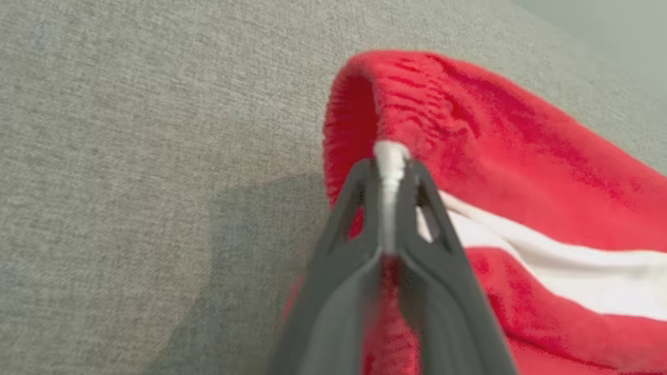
(1) In this picture, how far from the camera is the spot at column 80, row 309? In cm, please. Answer in a sentence.
Solution: It's roughly 13.0 cm from the lens.
(2) In this picture, how far from the camera is the spot at column 206, row 203? In cm, please. Answer in a sentence.
Solution: It's roughly 15.6 cm from the lens.
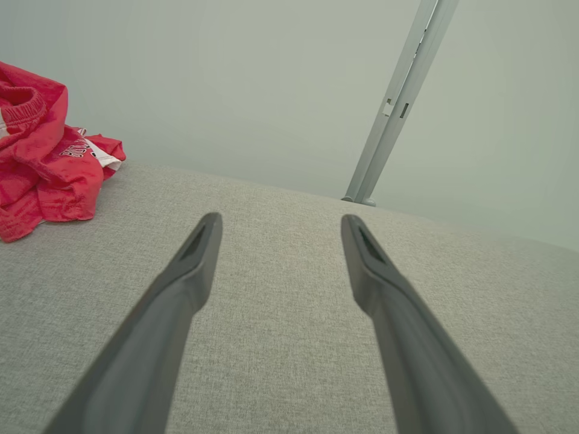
(3) In this picture, how far from the camera is the post at column 395, row 115? In cm, please. Answer in a sentence.
Solution: It's roughly 70.3 cm from the lens.
(4) In this picture, how far from the camera is the garment at column 10, row 157? In cm, please. Answer in a sentence.
Solution: It's roughly 23.4 cm from the lens.
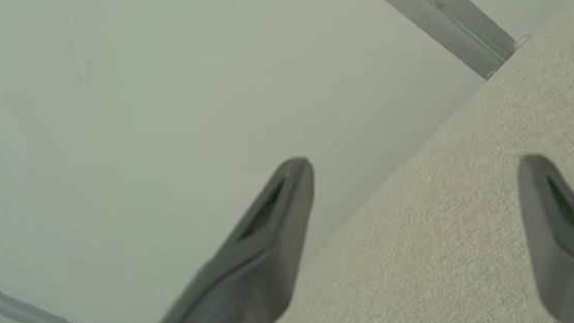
(5) In this picture, how far from the camera is the spot at column 381, row 114? In cm, please. Answer in a sentence.
Solution: It's roughly 78.3 cm from the lens.
(6) In this picture, how far from the camera is the spot at column 143, row 226? In cm, please. Answer in a sentence.
Solution: It's roughly 100.6 cm from the lens.
